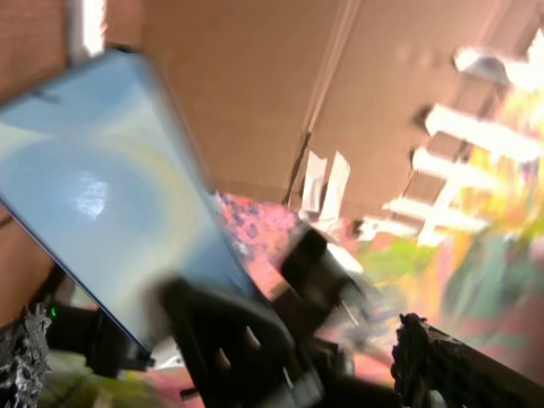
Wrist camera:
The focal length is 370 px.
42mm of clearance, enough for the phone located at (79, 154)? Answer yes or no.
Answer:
no
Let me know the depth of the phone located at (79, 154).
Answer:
154mm
